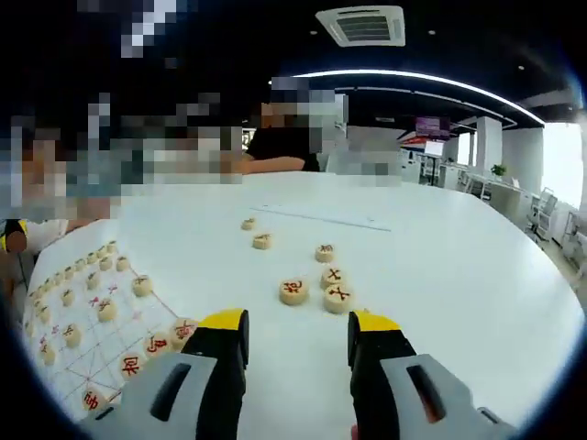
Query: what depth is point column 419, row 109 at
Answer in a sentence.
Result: Along the camera's viewing axis, point column 419, row 109 is 3670 millimetres out.
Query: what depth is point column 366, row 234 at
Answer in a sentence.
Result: Along the camera's viewing axis, point column 366, row 234 is 291 millimetres out.
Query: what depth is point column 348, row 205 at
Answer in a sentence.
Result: Along the camera's viewing axis, point column 348, row 205 is 428 millimetres out.
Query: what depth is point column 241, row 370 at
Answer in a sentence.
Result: Along the camera's viewing axis, point column 241, row 370 is 65 millimetres out.
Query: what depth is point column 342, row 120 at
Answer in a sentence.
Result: Along the camera's viewing axis, point column 342, row 120 is 3630 millimetres out.
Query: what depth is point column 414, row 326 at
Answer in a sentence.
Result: Along the camera's viewing axis, point column 414, row 326 is 122 millimetres out.
